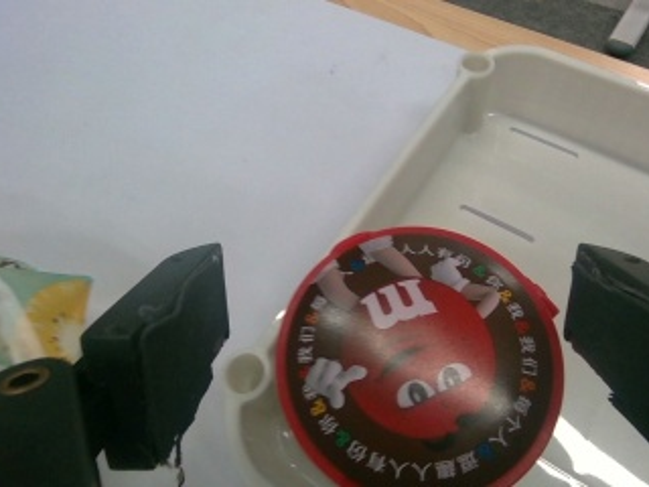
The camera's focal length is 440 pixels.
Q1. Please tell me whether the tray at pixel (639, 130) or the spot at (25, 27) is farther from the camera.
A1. the spot at (25, 27)

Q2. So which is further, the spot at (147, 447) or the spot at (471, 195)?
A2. the spot at (471, 195)

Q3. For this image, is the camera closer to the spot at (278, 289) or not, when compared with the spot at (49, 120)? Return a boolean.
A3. true

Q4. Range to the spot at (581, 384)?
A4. 0.163 m

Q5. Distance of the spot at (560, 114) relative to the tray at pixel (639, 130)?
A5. 0.035 m

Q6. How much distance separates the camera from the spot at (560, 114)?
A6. 0.204 m

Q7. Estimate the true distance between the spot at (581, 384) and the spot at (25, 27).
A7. 0.389 m

